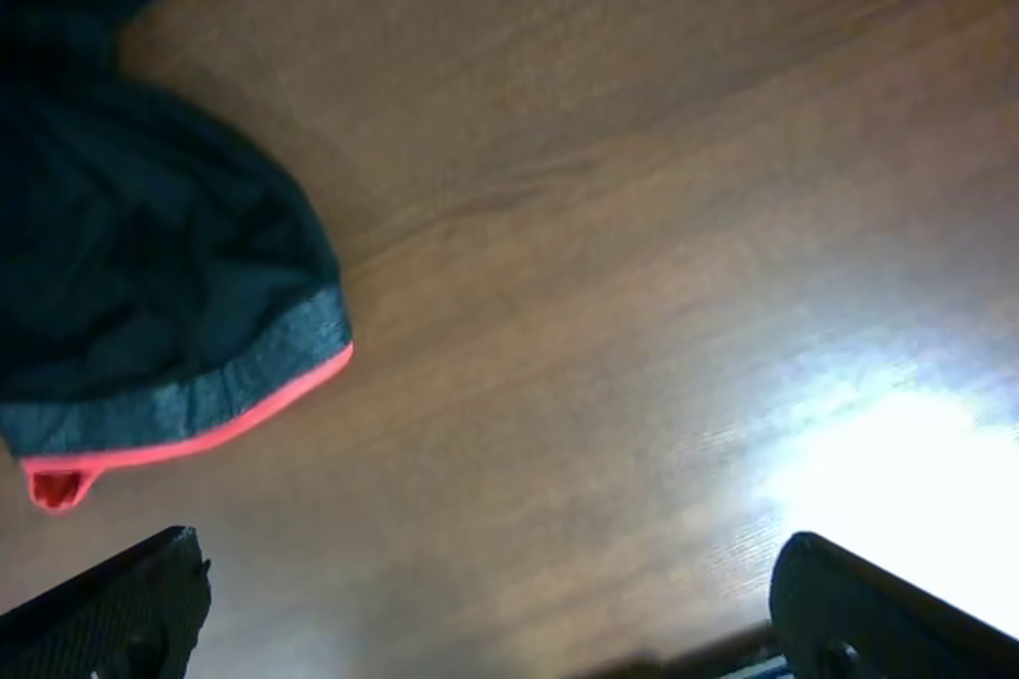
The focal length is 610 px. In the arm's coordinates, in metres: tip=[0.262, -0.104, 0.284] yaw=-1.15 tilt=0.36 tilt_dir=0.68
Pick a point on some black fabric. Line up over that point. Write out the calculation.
Black fabric: at (127, 229)
Spot straight below the gripper: (535, 353)
Offset right in the picture ≈ -0.257 m
Offset up in the picture ≈ 0.078 m
Picture right, in the arm's axes = (cos(yaw), sin(yaw)) = (cos(-1.15), sin(-1.15)) = (0.408, -0.913)
Picture up, in the arm's axes = (-sin(yaw), cos(yaw)) = (0.913, 0.408)
Move = offset right × picture right + offset up × picture up = -0.257 × (0.408, -0.913) + 0.078 × (0.913, 0.408) = (-0.034, 0.266) m
Target = tip + move = (0.262, -0.104) + (-0.034, 0.266) = (0.228, 0.162) m
Distance to move = √((-0.034)² + 0.266²) = 0.268 m
Lined up before the move (within 0.02 m)? 0.268 ≥ 0.02, so no
